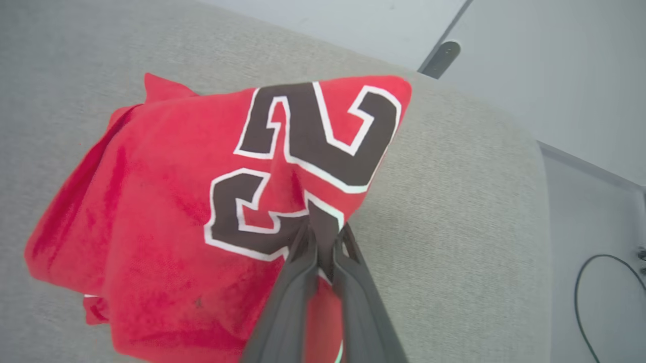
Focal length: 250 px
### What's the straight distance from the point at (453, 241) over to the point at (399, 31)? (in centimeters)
39.6 cm

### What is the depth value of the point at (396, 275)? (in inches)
9.0 in

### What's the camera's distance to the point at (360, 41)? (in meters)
0.491 m

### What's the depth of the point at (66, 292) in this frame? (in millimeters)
180 mm

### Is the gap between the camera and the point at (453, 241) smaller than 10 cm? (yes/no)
no

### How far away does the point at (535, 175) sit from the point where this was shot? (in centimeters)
31.5 cm

